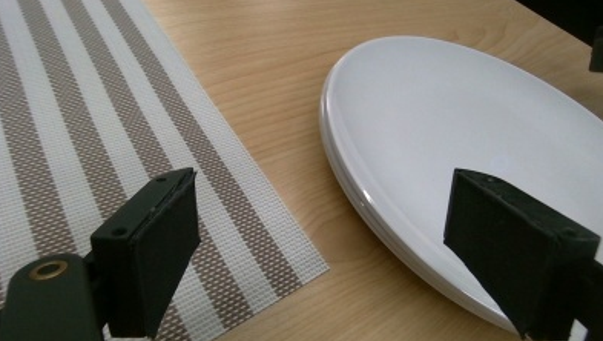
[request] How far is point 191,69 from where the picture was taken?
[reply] 19.9 cm.
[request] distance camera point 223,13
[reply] 24.9 cm.
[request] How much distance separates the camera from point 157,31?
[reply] 21.4 cm.
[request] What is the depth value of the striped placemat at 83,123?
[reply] 15.5 cm.
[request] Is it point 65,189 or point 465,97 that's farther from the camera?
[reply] Point 465,97.
